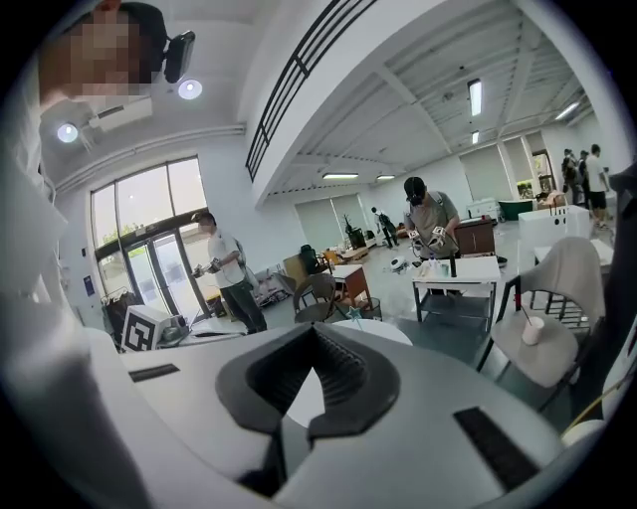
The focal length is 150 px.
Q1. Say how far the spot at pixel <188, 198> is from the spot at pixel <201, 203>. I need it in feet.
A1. 1.3 feet

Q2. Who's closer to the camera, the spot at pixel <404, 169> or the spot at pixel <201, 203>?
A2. The spot at pixel <201, 203>

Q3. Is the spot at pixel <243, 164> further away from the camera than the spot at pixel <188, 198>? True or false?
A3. True

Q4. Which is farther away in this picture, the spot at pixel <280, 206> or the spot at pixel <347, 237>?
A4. The spot at pixel <347, 237>

